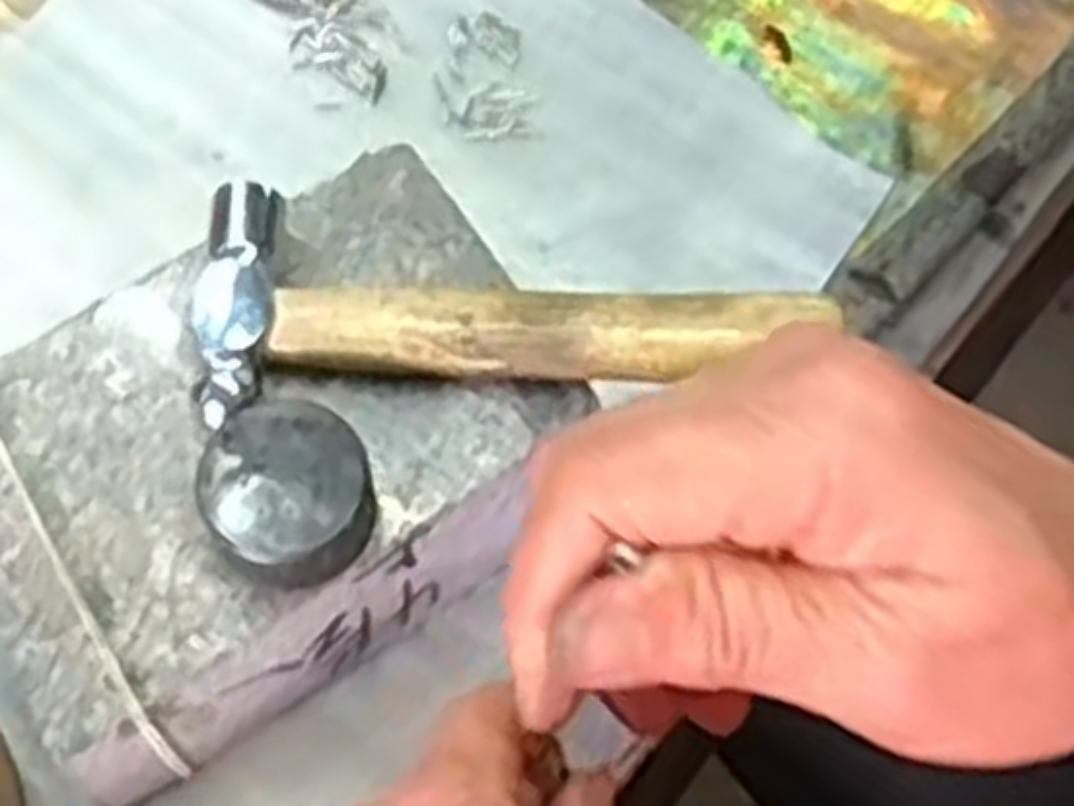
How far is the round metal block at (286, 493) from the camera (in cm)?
33.8
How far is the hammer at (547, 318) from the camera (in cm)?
36.6
